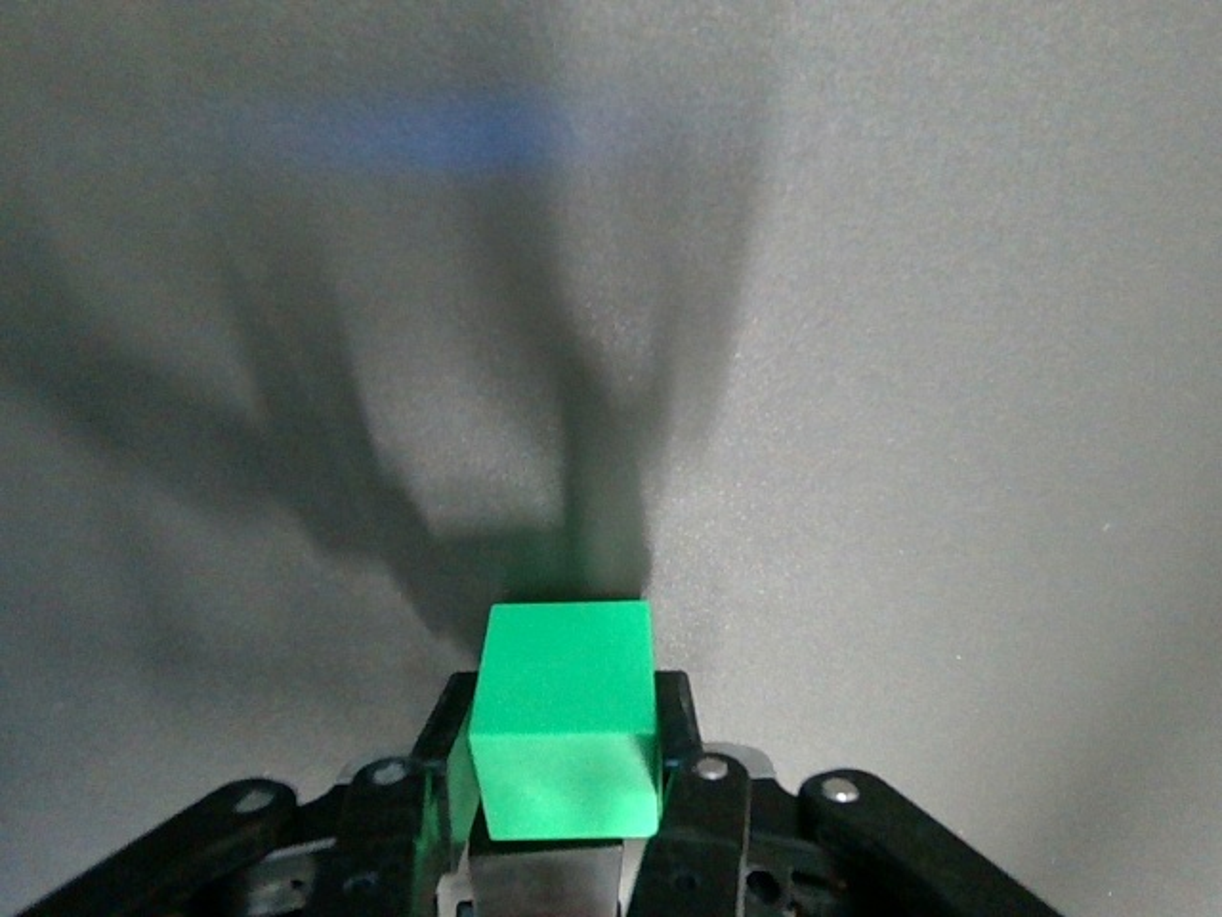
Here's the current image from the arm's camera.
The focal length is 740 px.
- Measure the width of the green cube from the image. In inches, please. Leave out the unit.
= 1.3
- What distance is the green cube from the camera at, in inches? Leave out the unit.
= 5.2
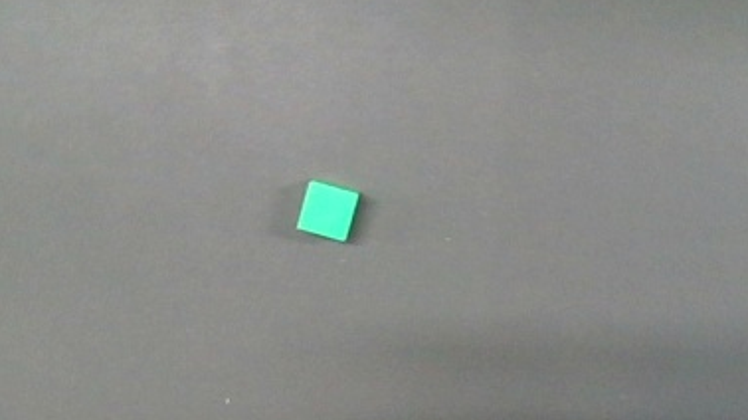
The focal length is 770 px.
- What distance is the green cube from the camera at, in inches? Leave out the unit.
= 22.2
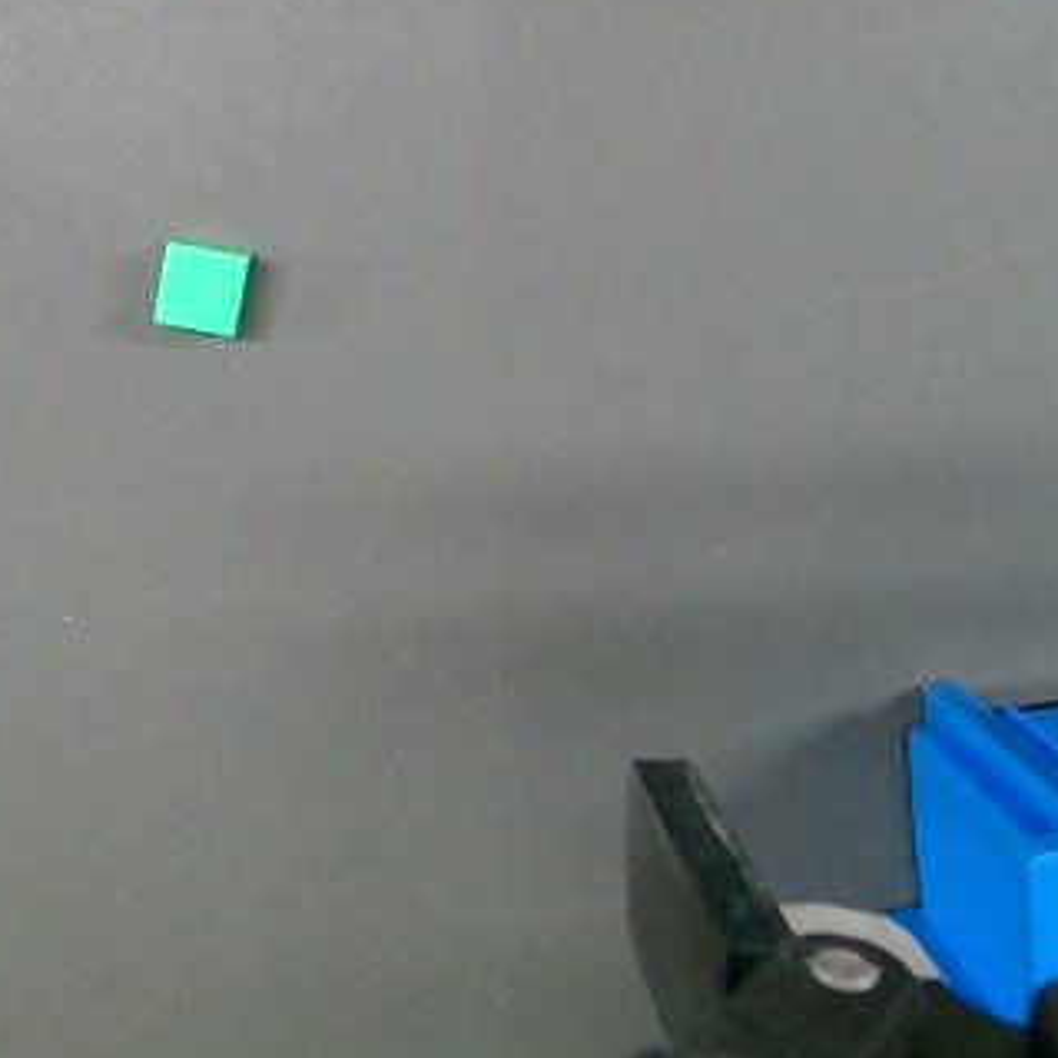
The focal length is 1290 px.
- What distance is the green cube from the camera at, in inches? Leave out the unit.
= 22.5
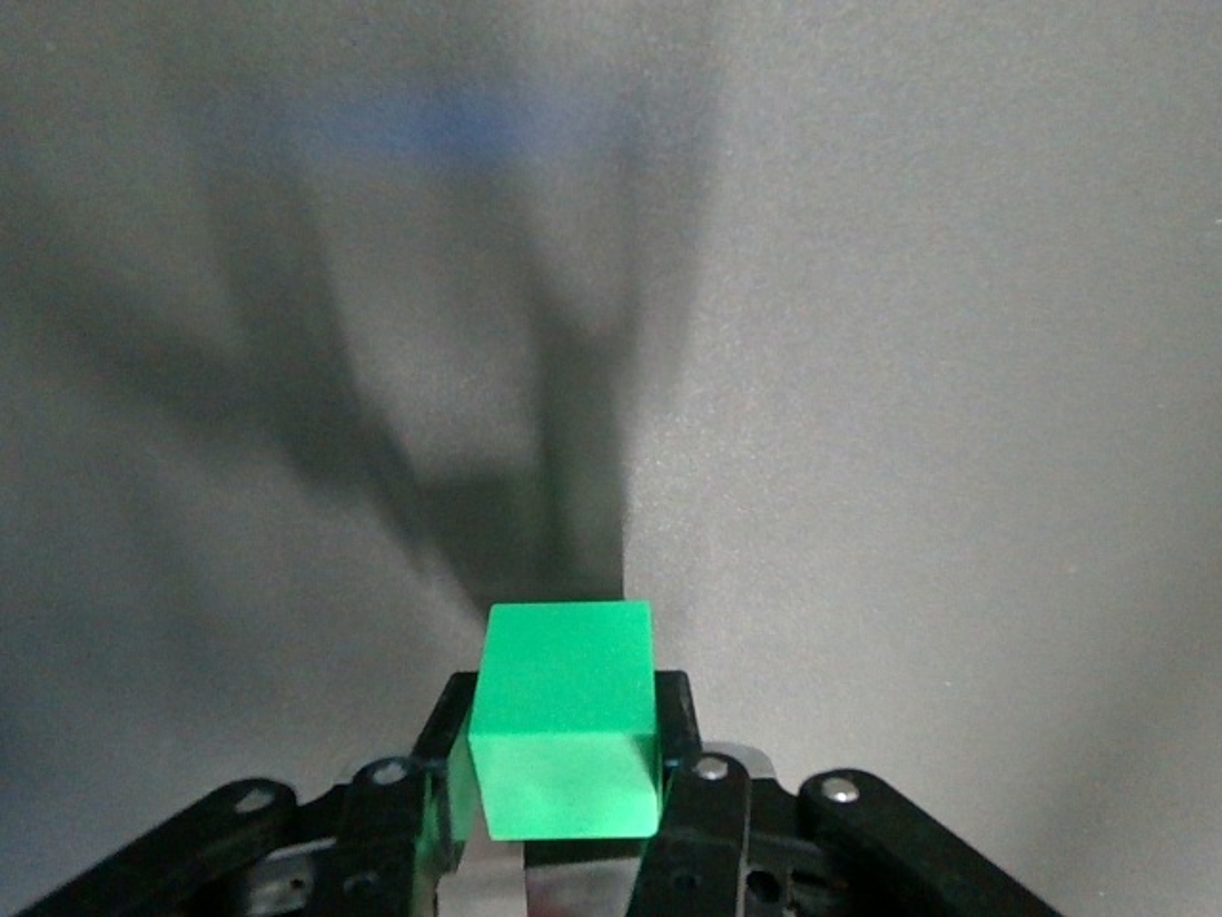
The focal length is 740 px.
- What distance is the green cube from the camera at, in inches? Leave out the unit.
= 5.3
